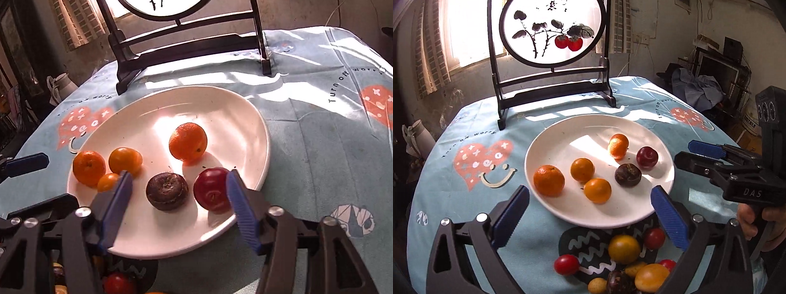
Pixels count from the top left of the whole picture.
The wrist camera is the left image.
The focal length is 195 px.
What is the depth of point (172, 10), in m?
0.371
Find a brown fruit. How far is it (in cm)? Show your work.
Position in the image: (167, 191)
Endpoints: (147, 198), (188, 184)
Size in pixels = √((188 - 147)² + (198 - 184)²) = 43 px
Real size ≈ 4.1 cm
Depth = focal length · real size / size in pixels = 195 · 4.1 / 43 = 18.6 cm
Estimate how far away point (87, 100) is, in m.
0.479
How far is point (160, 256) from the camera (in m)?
0.122
